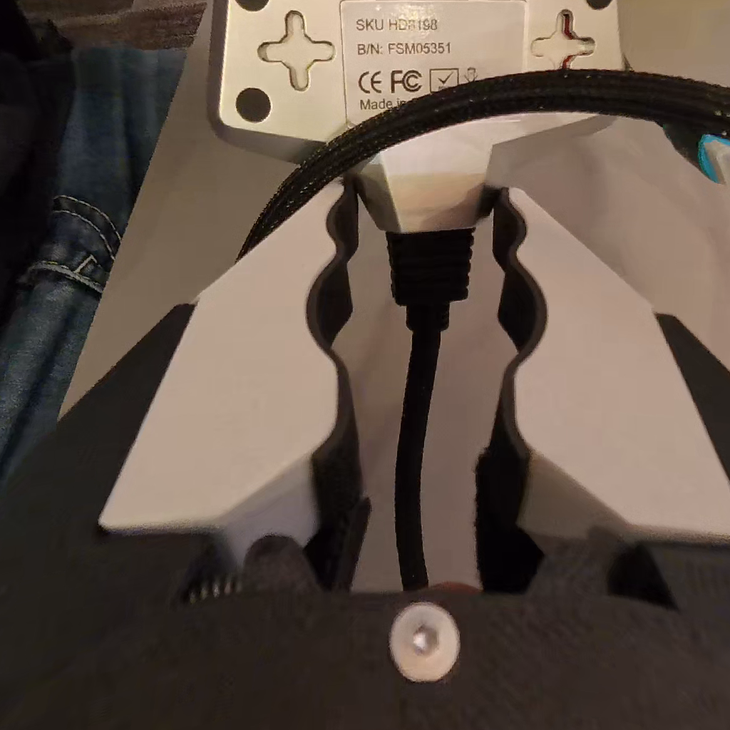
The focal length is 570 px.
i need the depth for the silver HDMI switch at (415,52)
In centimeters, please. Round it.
about 12 centimeters
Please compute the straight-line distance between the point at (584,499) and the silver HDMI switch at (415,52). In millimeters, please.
about 101 millimeters
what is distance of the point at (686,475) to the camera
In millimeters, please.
about 69 millimeters
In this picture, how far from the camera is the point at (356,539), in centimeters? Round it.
about 22 centimeters
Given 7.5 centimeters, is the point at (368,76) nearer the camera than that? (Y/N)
N
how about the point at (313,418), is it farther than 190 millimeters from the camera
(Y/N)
N
